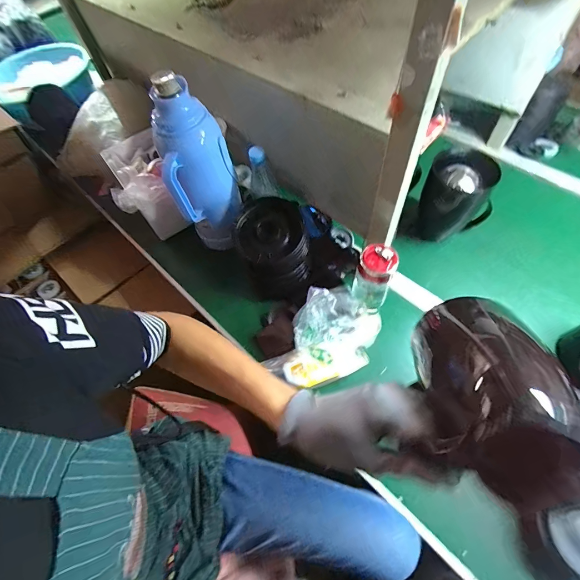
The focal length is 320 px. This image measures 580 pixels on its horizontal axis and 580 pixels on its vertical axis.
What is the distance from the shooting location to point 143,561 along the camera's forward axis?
361mm

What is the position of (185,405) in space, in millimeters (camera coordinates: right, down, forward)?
(-223, 248, 678)

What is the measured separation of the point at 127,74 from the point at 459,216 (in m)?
1.08

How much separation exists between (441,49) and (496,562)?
685mm

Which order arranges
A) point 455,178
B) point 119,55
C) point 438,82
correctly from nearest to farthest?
1. point 438,82
2. point 455,178
3. point 119,55

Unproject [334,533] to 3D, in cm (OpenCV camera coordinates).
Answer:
(6.4, 34.8, 45.3)

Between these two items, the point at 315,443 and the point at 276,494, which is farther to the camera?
the point at 276,494

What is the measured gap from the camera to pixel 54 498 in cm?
22.1

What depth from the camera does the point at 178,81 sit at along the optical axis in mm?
525

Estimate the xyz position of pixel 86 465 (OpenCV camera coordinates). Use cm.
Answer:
(-16.0, 13.9, 25.1)

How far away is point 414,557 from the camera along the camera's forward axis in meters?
0.46

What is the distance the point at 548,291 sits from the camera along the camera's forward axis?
0.70 m

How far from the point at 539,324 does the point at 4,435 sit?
2.742 ft

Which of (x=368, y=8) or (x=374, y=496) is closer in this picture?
(x=374, y=496)

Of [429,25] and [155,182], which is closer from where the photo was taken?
[429,25]

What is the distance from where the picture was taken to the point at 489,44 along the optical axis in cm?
70.7

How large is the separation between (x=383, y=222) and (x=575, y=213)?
0.62 metres

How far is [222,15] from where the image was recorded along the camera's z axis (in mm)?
847

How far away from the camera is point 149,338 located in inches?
13.93

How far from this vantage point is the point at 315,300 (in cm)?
56.8

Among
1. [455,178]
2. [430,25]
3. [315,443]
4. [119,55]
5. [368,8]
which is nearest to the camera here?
[315,443]

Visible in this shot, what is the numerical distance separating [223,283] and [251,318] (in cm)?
14.2

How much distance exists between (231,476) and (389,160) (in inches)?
21.69
